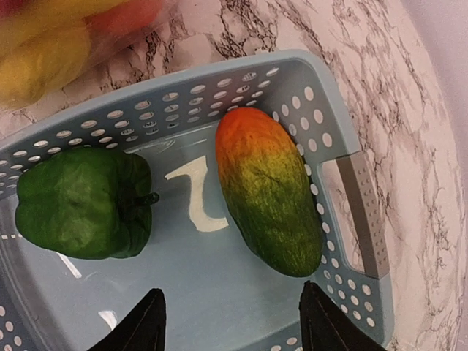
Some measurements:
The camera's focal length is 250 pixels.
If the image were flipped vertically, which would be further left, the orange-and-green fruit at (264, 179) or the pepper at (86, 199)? The pepper
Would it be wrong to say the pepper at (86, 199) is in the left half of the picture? No
